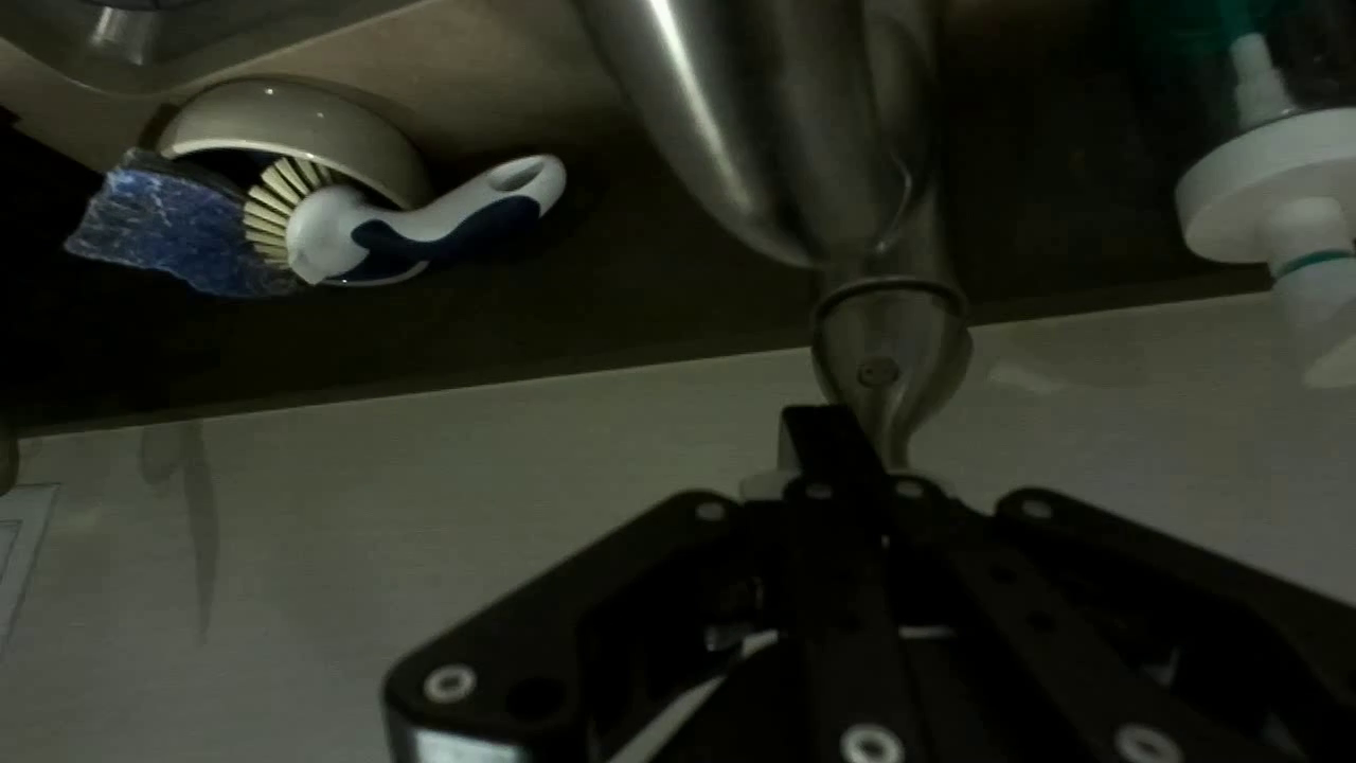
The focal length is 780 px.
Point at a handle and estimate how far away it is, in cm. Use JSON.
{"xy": [487, 210], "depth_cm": 36.2}
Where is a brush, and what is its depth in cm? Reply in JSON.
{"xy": [313, 220], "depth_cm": 37.0}
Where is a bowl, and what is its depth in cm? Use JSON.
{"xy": [256, 120], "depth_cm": 34.2}
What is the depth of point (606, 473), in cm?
38.6
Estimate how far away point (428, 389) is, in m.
0.442
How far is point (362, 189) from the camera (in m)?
0.379
